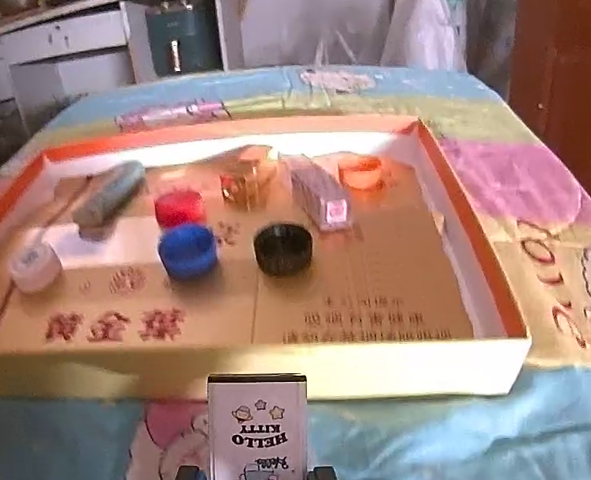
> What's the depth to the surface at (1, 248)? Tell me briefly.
In camera coordinates, the surface at (1, 248) has a depth of 29.1 centimeters.
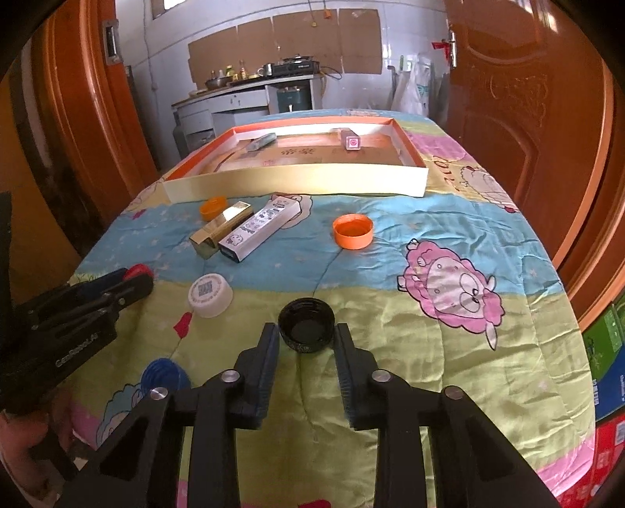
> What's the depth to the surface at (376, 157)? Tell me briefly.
In camera coordinates, the surface at (376, 157) has a depth of 28.4 centimeters.
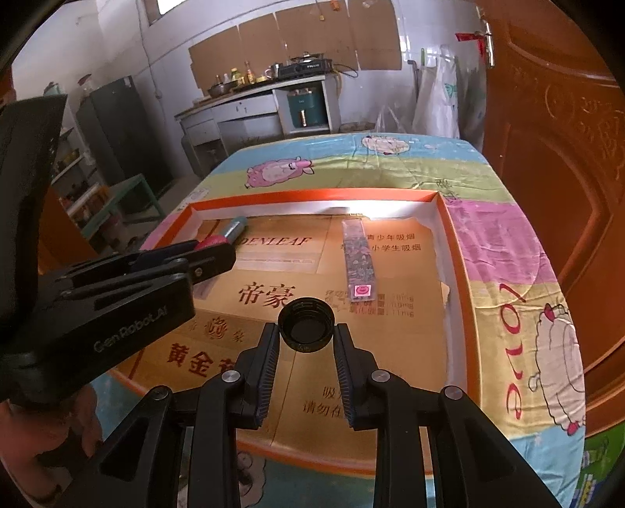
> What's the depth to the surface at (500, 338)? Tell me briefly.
In camera coordinates, the surface at (500, 338) has a depth of 13.0 centimeters.
